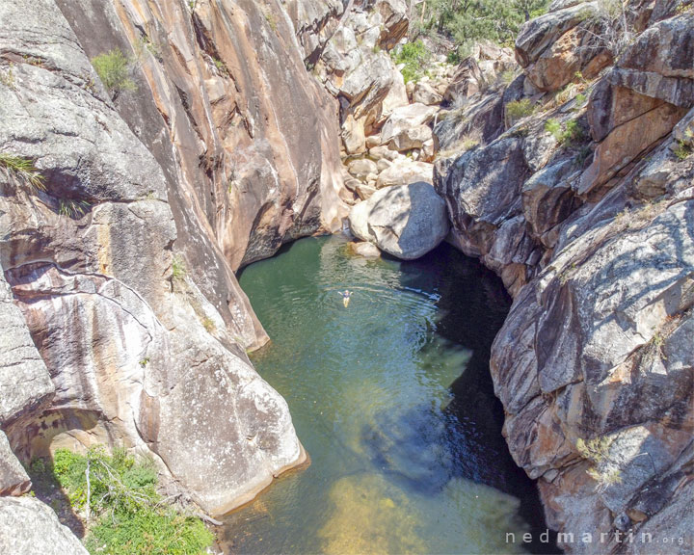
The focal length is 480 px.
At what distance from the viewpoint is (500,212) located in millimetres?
18891

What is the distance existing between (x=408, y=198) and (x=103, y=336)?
59.1 ft

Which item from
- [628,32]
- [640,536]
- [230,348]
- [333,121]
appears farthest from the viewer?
[333,121]

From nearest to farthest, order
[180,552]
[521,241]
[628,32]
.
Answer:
[180,552] < [628,32] < [521,241]

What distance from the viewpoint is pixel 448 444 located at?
461 inches

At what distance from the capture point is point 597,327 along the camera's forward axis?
8.09 metres

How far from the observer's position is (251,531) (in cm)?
944

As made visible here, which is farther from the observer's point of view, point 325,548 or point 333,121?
point 333,121

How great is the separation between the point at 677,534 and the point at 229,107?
61.7 feet

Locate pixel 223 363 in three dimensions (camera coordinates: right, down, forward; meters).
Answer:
(-2.62, 1.82, 10.15)

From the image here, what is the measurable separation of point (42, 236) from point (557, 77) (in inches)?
683

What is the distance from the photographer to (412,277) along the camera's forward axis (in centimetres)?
2167

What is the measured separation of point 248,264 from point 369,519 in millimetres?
14845

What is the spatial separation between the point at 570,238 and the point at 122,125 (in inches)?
404

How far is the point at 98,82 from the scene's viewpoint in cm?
898

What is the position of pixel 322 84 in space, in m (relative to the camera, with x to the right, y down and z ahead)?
(-1.42, -11.17, 27.73)

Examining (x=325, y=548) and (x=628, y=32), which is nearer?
(x=325, y=548)

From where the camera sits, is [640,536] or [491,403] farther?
[491,403]

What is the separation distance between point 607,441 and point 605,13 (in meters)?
13.6

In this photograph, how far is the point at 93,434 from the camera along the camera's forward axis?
9250 millimetres

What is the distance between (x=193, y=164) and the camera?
51.0 ft

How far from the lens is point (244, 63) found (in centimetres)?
2002

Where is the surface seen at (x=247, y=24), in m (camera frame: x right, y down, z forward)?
(-4.18, -10.61, 20.12)
